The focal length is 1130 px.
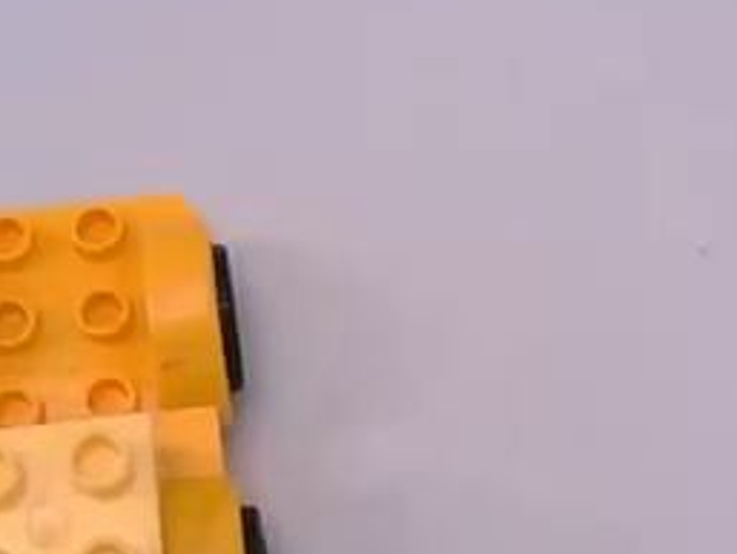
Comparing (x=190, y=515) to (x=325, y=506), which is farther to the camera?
(x=325, y=506)

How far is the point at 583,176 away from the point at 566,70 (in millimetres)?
26

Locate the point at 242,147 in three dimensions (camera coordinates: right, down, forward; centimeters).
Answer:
(-2.6, -2.6, 23.2)

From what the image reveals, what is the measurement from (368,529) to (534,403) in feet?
0.13

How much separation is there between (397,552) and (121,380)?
58 mm

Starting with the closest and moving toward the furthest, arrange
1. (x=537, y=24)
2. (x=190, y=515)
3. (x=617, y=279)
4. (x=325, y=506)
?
(x=190, y=515), (x=325, y=506), (x=617, y=279), (x=537, y=24)

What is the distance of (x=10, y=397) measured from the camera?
183 millimetres

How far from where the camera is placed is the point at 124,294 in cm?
18.5

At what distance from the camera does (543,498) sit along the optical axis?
0.20m

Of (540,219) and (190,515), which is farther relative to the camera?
(540,219)

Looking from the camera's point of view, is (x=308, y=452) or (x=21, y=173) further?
(x=21, y=173)

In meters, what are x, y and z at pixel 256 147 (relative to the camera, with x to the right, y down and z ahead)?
(-0.023, -0.026, 0.232)

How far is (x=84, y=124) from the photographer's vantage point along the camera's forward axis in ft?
0.76

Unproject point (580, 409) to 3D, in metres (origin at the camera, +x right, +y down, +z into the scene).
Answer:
(0.040, 0.025, 0.212)

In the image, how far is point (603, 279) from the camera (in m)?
0.22

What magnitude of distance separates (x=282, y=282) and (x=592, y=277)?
61 mm

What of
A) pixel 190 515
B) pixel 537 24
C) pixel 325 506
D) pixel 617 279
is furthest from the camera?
pixel 537 24

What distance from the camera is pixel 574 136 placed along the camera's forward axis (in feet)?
0.78

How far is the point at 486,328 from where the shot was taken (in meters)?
0.22

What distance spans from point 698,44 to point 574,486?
0.341ft

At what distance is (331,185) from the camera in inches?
9.04

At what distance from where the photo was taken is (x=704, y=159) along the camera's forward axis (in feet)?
0.78

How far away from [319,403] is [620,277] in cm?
6.5
